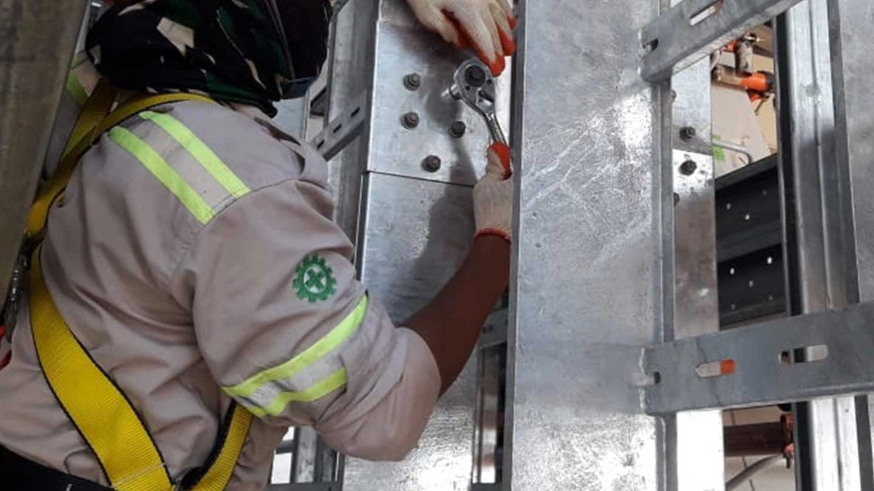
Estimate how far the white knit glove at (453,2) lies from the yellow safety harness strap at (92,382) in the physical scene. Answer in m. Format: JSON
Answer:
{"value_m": 0.57}
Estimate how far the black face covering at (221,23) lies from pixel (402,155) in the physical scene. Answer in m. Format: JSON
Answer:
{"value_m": 0.24}
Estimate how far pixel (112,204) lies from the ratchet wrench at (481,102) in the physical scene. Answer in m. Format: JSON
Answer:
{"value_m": 0.43}
